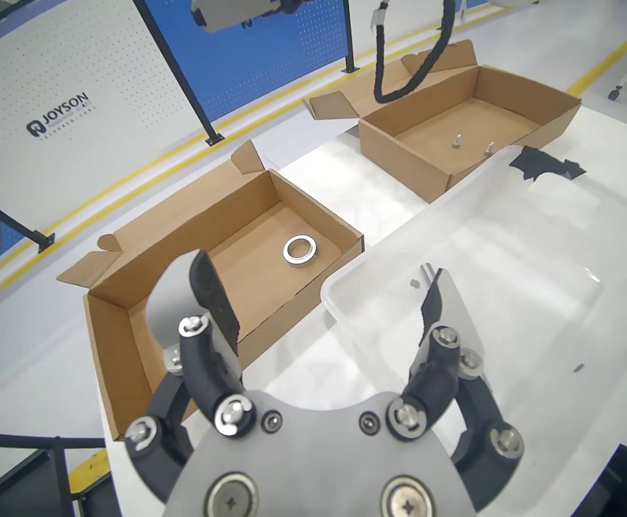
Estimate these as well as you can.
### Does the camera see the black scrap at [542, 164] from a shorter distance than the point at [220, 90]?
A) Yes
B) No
A) Yes

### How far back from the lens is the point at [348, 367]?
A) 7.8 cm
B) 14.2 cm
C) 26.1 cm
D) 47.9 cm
C) 26.1 cm

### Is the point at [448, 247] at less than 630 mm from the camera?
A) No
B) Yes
B) Yes

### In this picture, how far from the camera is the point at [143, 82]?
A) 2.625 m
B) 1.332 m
B) 1.332 m

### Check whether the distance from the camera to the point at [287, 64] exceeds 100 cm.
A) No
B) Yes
B) Yes

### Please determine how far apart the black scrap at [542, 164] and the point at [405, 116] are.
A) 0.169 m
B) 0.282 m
B) 0.282 m

